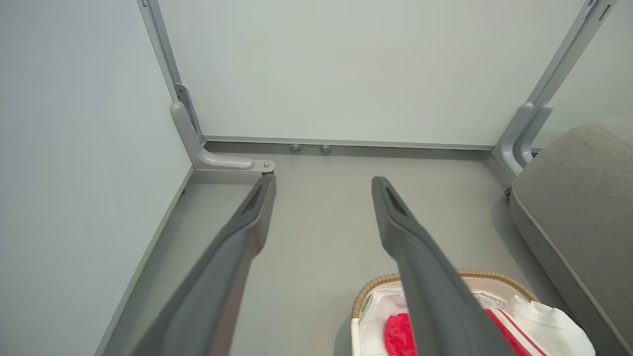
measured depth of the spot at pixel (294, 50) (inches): 23
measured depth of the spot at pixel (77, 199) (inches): 13
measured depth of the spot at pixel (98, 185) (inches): 14
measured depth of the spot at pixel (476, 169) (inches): 30
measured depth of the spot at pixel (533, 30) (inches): 21
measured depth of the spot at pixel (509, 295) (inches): 14
